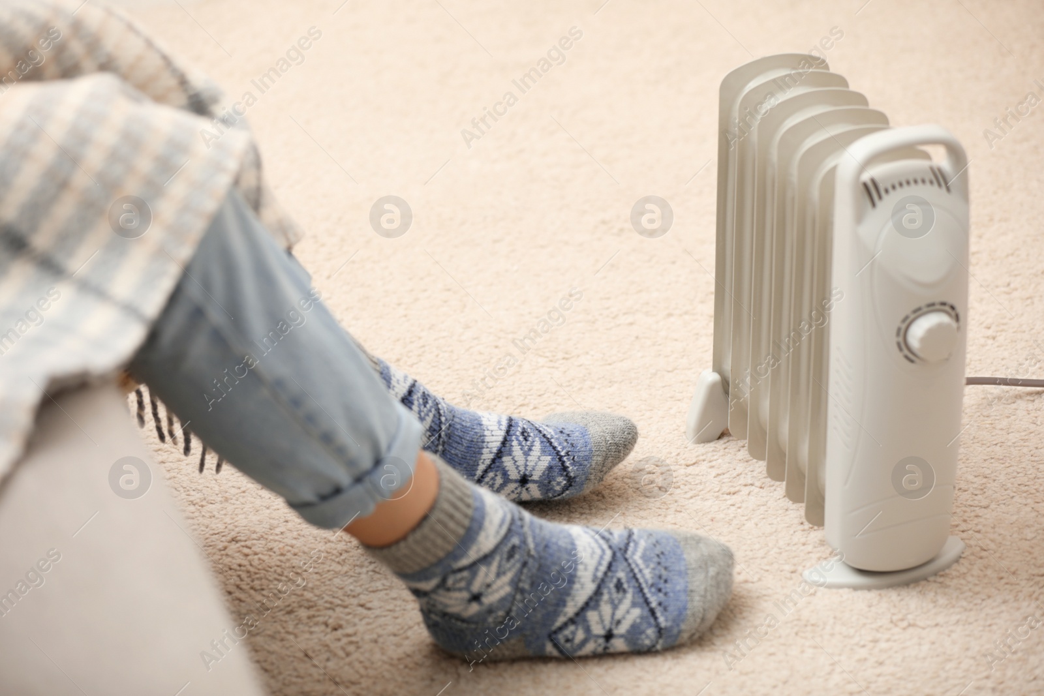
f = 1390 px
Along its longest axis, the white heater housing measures 42.6cm.
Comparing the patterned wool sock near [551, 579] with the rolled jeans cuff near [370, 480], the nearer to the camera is the rolled jeans cuff.
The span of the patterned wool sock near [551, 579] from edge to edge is 10.0cm.
